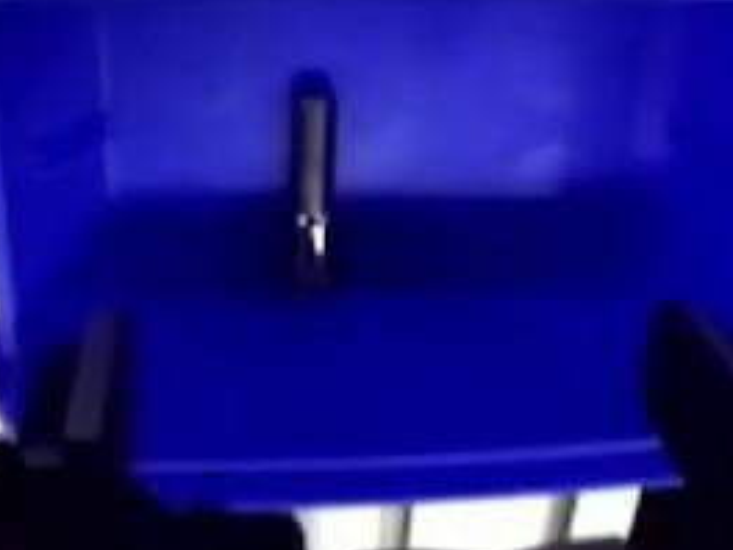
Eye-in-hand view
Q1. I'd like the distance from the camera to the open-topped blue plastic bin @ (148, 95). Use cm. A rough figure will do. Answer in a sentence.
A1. The distance between the lens and the open-topped blue plastic bin @ (148, 95) is 23 centimeters.

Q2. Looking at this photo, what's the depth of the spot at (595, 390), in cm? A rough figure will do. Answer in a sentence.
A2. Looking through the camera, the spot at (595, 390) is about 22 centimeters away.

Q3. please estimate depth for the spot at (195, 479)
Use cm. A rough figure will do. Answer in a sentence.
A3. Measured from the camera, the spot at (195, 479) is 20 centimeters away.

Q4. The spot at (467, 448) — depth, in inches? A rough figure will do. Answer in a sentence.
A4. Seen from the camera, the spot at (467, 448) lies at a depth of 8 inches.

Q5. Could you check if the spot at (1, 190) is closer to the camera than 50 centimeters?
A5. Yes

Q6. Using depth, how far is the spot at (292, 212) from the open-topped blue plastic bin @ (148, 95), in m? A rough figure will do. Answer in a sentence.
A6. The estimated distance from the open-topped blue plastic bin @ (148, 95) to the spot at (292, 212) is 0.04 meters.

